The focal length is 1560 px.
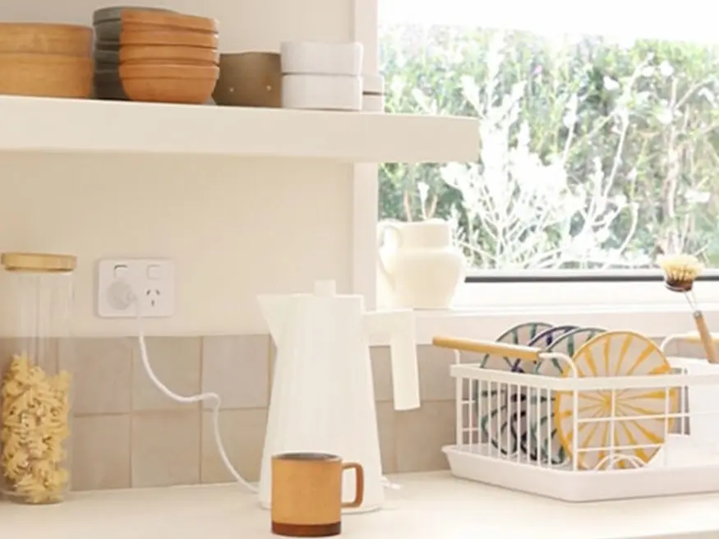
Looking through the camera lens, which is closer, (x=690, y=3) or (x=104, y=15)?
(x=104, y=15)

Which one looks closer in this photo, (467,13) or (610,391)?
(610,391)

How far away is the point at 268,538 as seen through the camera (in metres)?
1.97

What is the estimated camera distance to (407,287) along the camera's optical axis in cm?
264

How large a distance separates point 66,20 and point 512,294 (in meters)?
0.98

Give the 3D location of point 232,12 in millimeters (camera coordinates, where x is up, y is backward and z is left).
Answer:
(404, -2451, 199)

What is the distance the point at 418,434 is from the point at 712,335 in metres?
0.52

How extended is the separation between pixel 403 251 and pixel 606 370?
17.3 inches

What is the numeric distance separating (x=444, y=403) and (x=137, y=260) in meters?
0.58

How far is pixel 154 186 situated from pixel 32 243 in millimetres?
210

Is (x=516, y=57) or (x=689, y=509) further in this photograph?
(x=516, y=57)

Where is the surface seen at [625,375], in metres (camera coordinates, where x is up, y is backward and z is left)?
(-0.16, -2.40, -0.41)

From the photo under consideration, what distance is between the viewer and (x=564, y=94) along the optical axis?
2982mm

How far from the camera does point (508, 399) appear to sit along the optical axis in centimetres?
246

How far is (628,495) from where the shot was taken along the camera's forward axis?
2.29 m

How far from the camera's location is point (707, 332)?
8.35 ft

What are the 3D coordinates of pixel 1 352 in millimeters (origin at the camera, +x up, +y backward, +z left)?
(-120, -2264, 521)

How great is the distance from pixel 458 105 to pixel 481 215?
0.68 feet

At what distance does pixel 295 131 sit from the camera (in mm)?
2195

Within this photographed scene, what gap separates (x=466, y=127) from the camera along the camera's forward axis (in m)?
2.33

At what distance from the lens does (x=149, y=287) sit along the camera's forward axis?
239 cm
